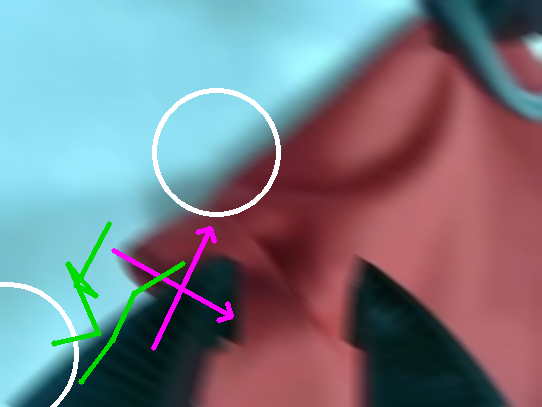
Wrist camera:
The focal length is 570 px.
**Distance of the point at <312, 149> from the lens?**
around 16.6 cm

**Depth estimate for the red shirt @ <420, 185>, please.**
around 17.0 cm

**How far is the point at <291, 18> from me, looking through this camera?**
around 16.9 cm

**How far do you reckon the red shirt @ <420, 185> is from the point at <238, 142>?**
around 5.6 cm

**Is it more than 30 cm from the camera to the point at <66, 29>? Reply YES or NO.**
NO

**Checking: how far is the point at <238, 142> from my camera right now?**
around 16.6 cm

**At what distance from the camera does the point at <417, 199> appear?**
around 17.0 cm

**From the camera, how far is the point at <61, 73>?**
around 15.8 cm

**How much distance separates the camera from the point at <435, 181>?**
around 17.3 cm

